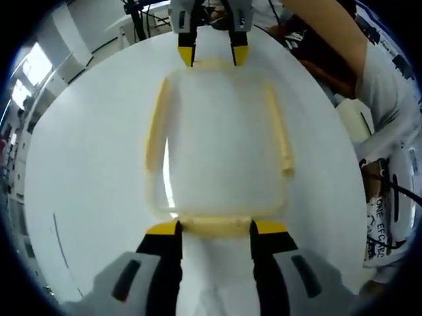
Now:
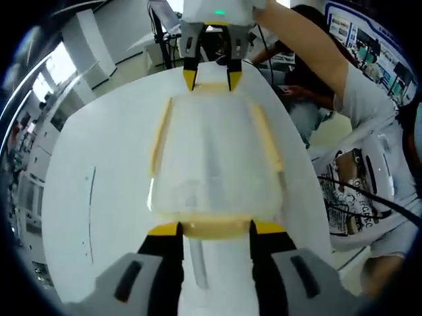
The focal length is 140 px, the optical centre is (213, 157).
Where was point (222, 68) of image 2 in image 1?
[221, 31]
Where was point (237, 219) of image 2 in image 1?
moved
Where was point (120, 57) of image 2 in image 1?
[96, 45]
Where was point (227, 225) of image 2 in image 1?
moved
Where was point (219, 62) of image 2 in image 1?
[215, 24]
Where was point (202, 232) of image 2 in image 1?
moved
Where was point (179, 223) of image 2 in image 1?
on the gripper
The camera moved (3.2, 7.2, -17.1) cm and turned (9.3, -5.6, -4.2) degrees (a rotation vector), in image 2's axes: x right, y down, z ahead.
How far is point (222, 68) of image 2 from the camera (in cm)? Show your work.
In image 1: (221, 31)
Lens distortion: too large to triangulate
Depth: about 45.6 cm
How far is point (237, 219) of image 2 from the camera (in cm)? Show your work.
In image 1: it moved, so can't triangulate
Depth: about 10.7 cm
